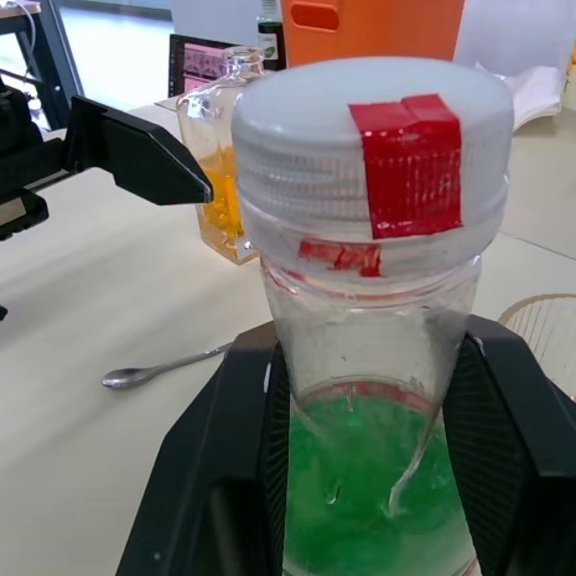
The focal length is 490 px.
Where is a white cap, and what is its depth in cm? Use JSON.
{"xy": [363, 138], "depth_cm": 5.3}
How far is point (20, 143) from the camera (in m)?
0.170
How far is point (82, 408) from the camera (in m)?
0.260
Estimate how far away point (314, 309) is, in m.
0.069
